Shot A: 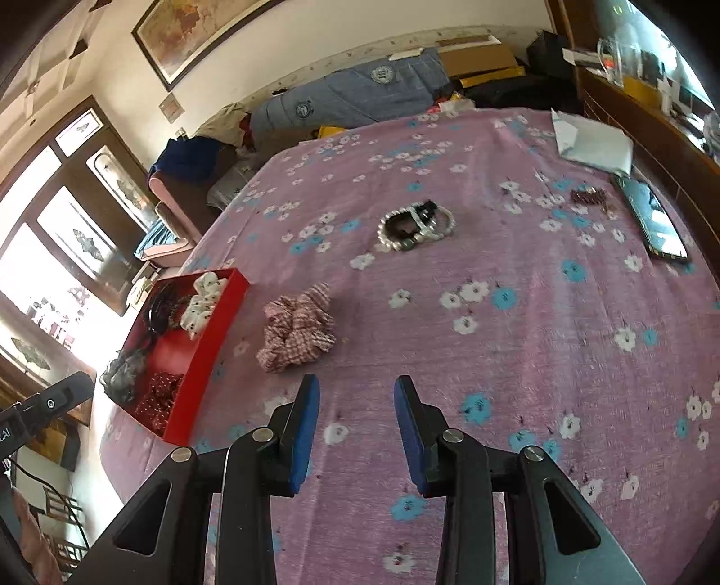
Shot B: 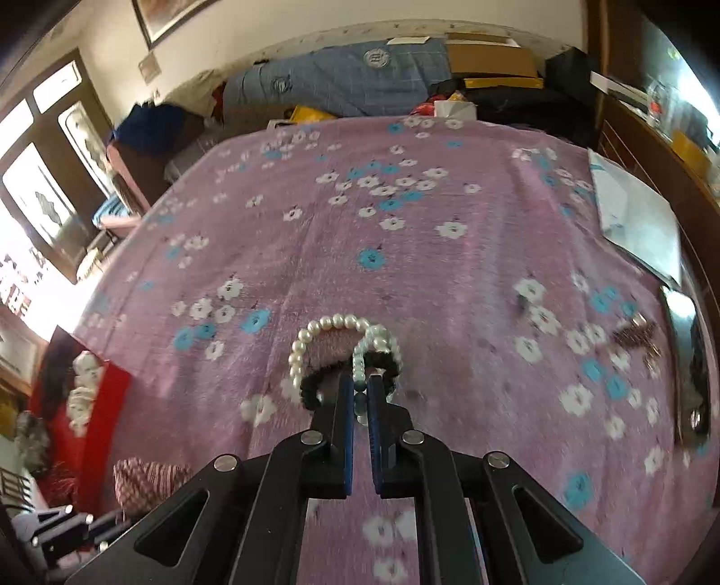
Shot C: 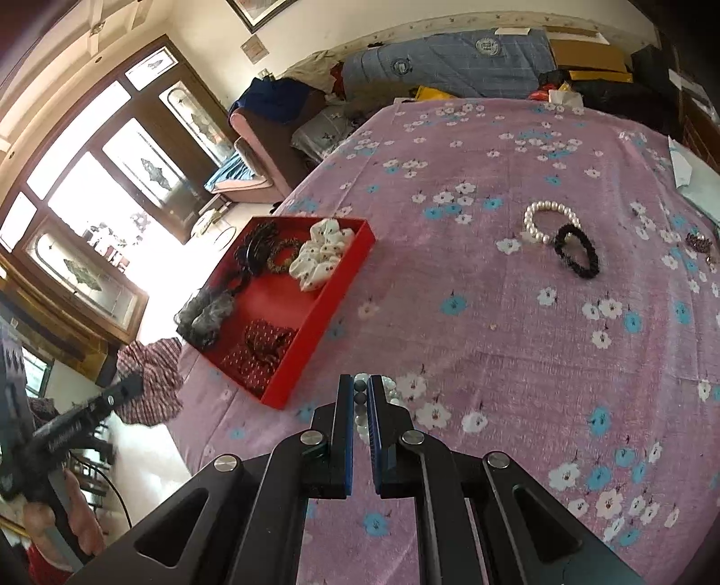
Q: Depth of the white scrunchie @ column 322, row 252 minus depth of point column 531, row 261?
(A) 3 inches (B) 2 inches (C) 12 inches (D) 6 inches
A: (A) 3 inches
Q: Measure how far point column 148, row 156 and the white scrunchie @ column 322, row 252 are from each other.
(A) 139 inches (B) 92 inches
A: (A) 139 inches
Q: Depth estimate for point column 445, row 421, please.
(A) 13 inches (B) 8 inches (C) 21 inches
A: (B) 8 inches
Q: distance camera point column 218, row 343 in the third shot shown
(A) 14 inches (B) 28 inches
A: (A) 14 inches
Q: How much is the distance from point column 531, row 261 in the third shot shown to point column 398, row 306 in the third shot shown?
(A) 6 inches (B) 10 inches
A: (A) 6 inches
